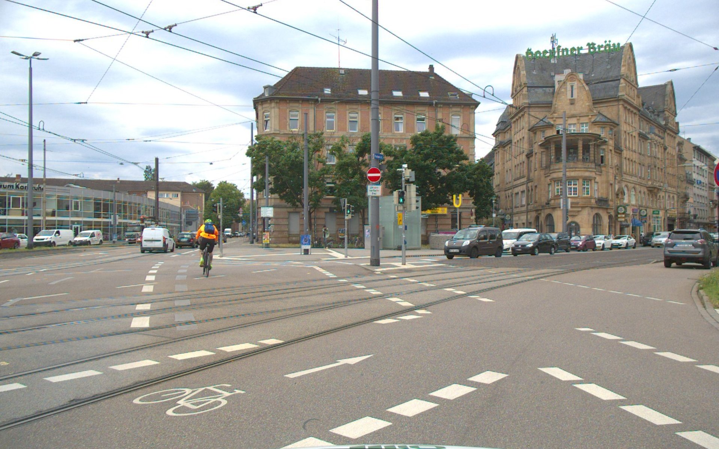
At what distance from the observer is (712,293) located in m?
13.1

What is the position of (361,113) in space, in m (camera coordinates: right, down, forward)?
(-0.46, -11.55, 68.07)

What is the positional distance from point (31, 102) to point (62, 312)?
138ft

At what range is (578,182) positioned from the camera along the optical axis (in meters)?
69.2

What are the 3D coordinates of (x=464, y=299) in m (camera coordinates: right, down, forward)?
(2.08, 1.57, 12.63)

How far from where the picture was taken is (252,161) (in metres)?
56.2

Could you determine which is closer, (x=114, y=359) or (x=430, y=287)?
(x=114, y=359)

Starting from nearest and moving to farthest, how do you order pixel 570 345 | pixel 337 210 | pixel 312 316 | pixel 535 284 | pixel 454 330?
1. pixel 570 345
2. pixel 454 330
3. pixel 312 316
4. pixel 535 284
5. pixel 337 210

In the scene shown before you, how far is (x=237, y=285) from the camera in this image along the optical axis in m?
16.5

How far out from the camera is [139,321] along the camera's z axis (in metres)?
9.52

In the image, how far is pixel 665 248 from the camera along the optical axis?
87.5ft

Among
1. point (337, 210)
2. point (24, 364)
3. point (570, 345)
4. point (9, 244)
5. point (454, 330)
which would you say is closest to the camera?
point (24, 364)

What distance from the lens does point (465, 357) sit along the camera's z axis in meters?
7.11

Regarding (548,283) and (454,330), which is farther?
(548,283)

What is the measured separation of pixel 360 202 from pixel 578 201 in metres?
26.6

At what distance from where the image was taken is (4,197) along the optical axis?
72003mm

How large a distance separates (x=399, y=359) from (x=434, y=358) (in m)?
0.44

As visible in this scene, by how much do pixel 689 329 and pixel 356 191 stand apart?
5105cm

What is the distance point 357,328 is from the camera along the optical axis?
886 cm

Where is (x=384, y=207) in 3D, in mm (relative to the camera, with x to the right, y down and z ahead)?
(1528, -1051, 48817)

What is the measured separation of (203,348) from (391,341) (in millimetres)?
2380

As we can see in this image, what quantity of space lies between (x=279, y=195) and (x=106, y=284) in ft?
143

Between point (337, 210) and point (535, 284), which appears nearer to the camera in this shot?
point (535, 284)
